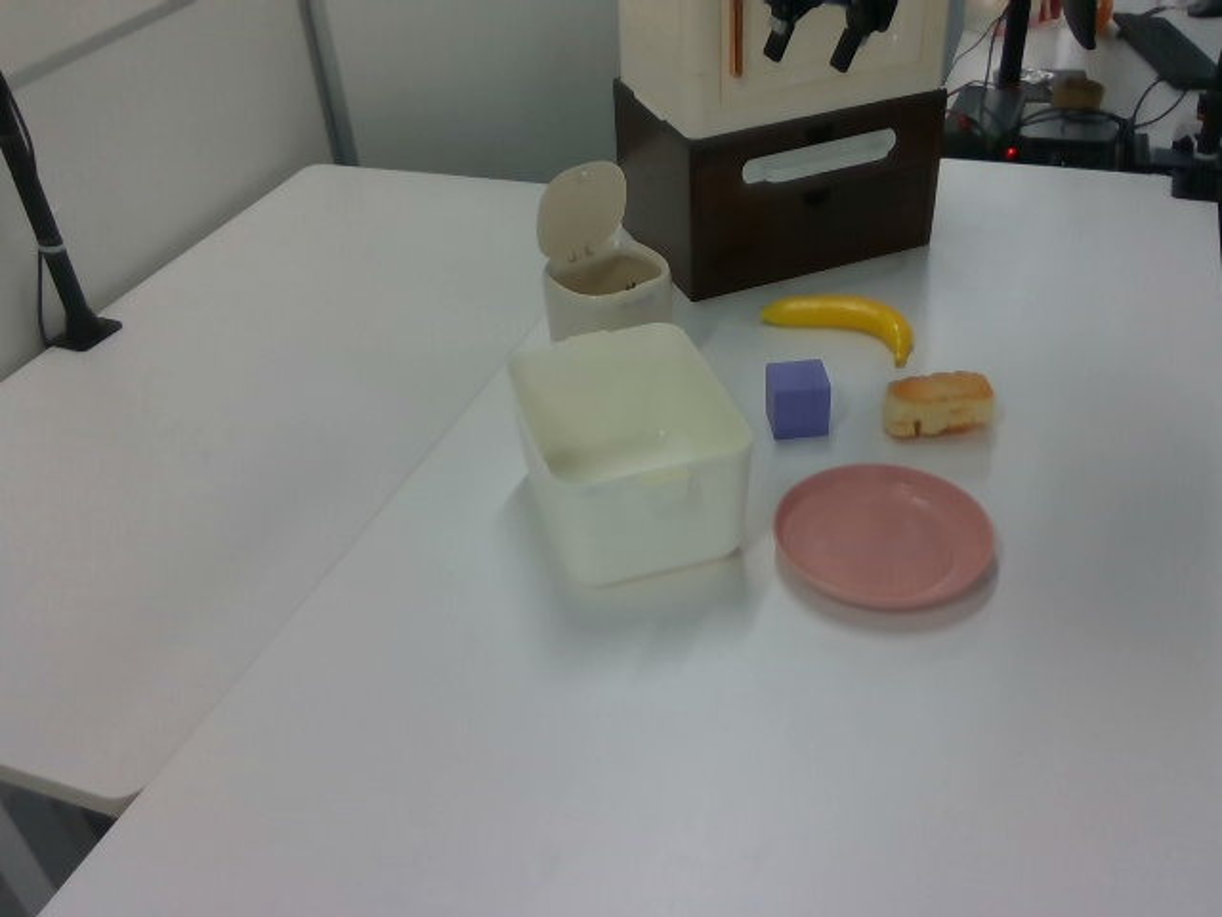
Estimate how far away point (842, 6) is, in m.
1.11
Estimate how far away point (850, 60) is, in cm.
115.6
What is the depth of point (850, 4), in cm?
110.8
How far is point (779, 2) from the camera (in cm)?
106.3
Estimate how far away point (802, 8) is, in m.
1.08
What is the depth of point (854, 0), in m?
1.11
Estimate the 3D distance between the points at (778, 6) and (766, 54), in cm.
5.8
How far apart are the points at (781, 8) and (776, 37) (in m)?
0.03
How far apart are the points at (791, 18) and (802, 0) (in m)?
0.02
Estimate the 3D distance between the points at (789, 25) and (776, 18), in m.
0.01
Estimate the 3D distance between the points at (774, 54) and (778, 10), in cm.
4.7
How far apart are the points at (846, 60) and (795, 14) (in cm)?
10.1
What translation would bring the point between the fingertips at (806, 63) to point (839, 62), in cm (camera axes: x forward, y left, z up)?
2.2, -3.6, 0.9
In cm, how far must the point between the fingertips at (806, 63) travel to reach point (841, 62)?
4.4
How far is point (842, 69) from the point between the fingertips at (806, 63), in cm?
4.4
